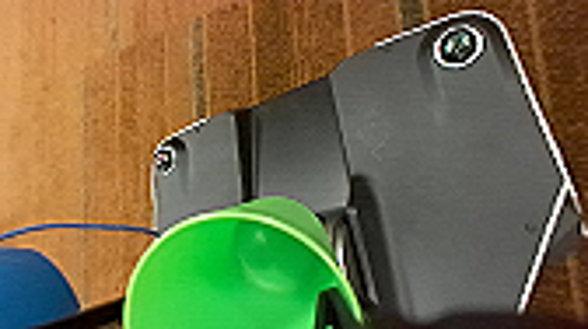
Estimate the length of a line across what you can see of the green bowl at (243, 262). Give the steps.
True size ~ 9.4 cm
Edge pixels: (141, 262), (334, 262)
Size in the image = 334 - 141 = 193 px
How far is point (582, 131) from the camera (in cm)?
56.3
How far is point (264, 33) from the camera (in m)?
0.882
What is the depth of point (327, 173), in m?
0.497
